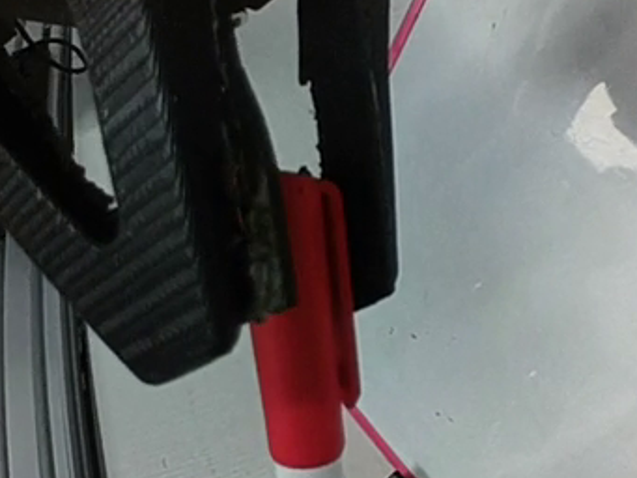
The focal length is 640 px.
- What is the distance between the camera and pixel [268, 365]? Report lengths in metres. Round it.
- 0.09 metres
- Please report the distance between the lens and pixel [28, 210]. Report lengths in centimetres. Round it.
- 7 centimetres
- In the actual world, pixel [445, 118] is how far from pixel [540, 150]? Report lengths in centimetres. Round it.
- 4 centimetres
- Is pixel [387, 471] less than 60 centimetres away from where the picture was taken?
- yes
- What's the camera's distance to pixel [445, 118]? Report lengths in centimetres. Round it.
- 23 centimetres
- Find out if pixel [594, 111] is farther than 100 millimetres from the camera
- yes
